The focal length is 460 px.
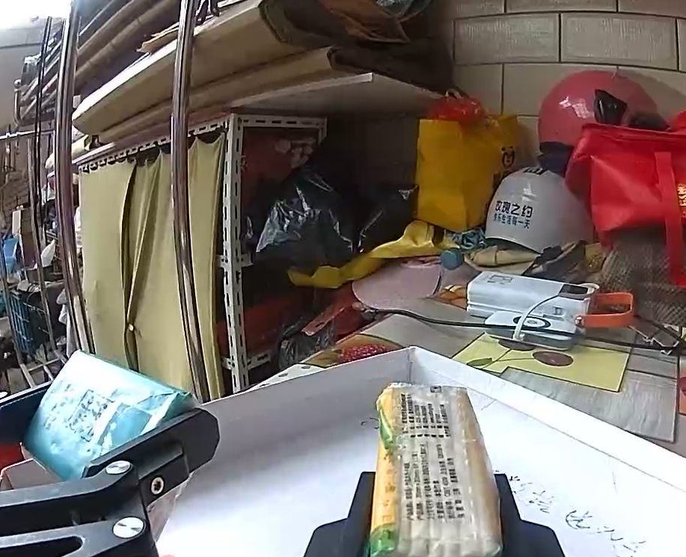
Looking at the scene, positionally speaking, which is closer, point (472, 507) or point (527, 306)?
point (472, 507)

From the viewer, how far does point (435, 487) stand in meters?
0.09

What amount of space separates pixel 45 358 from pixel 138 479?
9.924 feet

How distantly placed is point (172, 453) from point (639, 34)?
1.15 meters

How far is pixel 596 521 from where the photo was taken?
0.19 meters

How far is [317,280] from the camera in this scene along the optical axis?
1.15 m

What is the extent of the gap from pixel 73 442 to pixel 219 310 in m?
1.00

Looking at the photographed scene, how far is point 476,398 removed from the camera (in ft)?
0.99

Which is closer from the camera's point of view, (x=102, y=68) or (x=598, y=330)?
(x=598, y=330)

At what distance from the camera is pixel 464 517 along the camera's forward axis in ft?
0.27

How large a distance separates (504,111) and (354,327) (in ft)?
2.11

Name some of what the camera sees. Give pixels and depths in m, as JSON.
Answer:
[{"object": "teal pack", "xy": [93, 413], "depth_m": 0.145}, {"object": "yellow tissue pack", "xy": [433, 488], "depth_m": 0.090}]

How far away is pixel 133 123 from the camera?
1.19 meters

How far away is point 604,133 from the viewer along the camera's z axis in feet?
2.08

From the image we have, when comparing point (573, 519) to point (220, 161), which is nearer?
point (573, 519)

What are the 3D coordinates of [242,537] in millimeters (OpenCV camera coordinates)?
(-56, 126, 203)

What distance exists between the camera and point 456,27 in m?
1.08

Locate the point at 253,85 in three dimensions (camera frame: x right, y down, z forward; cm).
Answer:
(-18.6, -38.2, 84.7)
